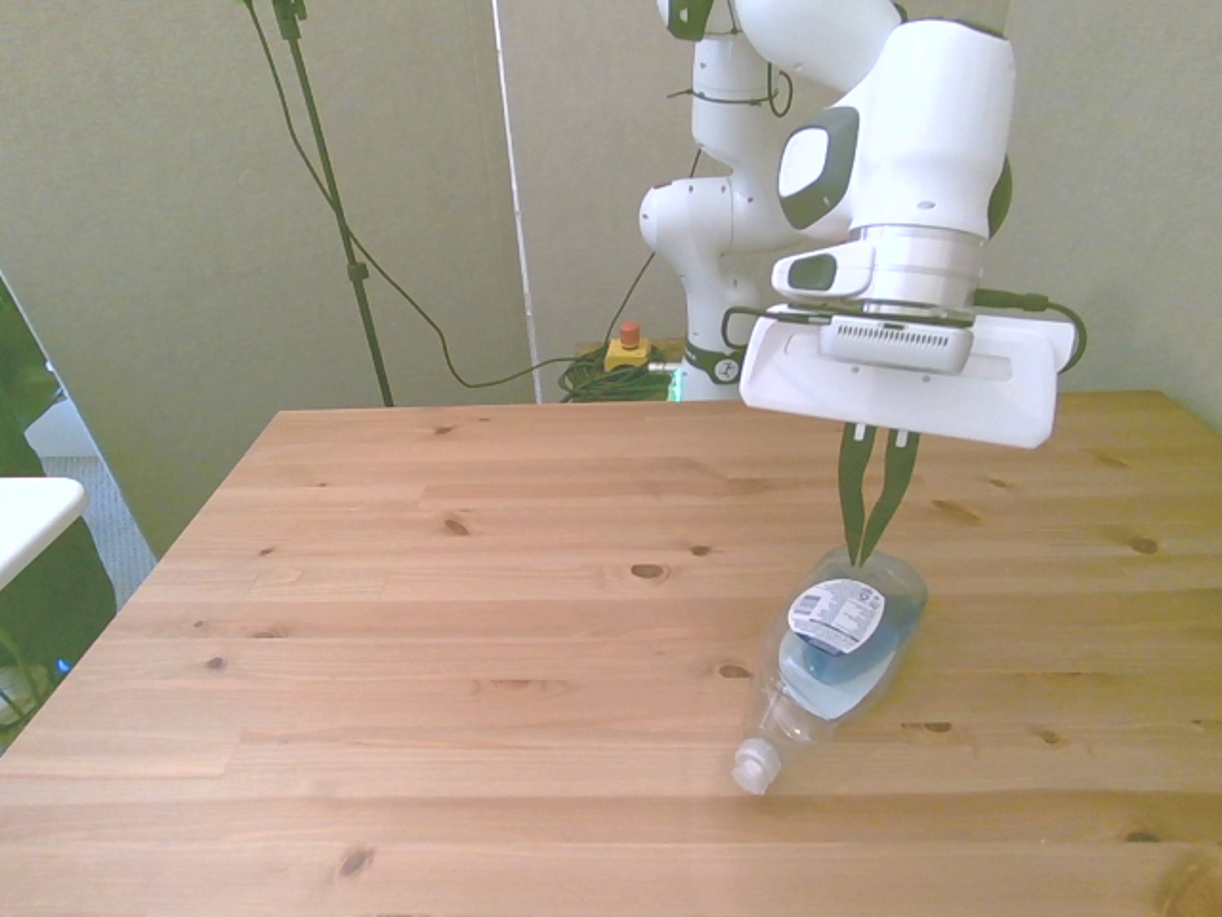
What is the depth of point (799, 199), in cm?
54.8
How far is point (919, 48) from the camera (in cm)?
45.9
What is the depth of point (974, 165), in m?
0.456
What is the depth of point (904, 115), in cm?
46.3
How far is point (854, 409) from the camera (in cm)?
51.6
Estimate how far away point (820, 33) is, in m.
0.647
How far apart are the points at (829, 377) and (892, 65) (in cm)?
19.9
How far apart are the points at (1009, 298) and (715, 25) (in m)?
0.518
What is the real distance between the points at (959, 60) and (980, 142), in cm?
4.9
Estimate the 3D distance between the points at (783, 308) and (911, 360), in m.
0.091
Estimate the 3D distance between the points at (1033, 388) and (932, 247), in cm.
11.0
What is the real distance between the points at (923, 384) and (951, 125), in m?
0.158
